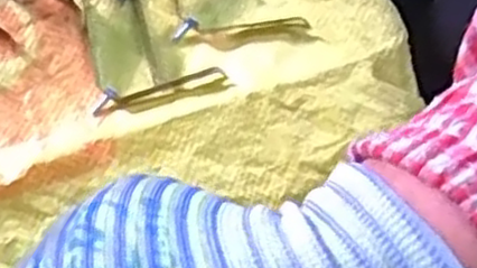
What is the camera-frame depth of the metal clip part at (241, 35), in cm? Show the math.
Edge pixels: (172, 34), (305, 33)
Physical size across the line of sight ≈ 5.9 cm
Size in the image = √((305 - 172)² + (34 - 33)²) = 133 px
Focal length ≈ 790 px
Distance = focal length × physical size / size in the image = 790 × 5.9 / 133 = 35.0 cm
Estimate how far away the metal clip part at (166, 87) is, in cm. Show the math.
Edge pixels: (93, 111), (226, 72)
Physical size across the line of sight ≈ 6.0 cm
Size in the image = √((226 - 93)² + (111 - 72)²) = 139 px
Distance = focal length × physical size / size in the image = 790 × 6.0 / 139 = 34.1 cm
